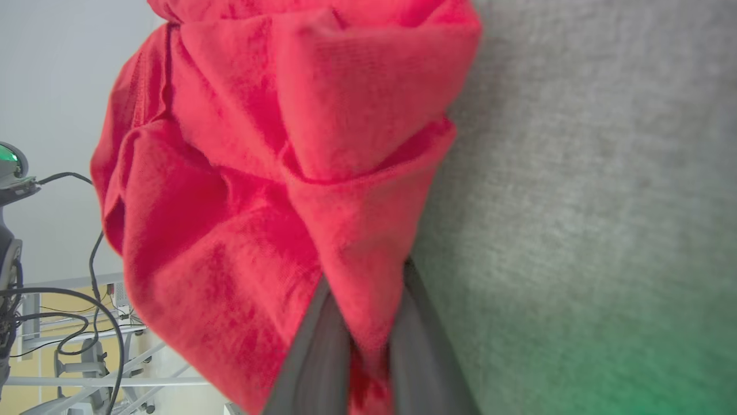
How far are the surface at 462,290 and the surface at 557,380 from each other, in inches? Use a full sentence.

Measured in 3D, the distance from the surface at 462,290 to the surface at 557,380 is 1.1 inches.

Depth of the surface at 462,290 from the viewer, in inches? Use a full sentence.

The surface at 462,290 sits 3.1 inches from the camera.

What's the camera depth reading for the surface at 547,308, in inches? Use a full sentence.

Along the camera's viewing axis, the surface at 547,308 is 2.5 inches out.

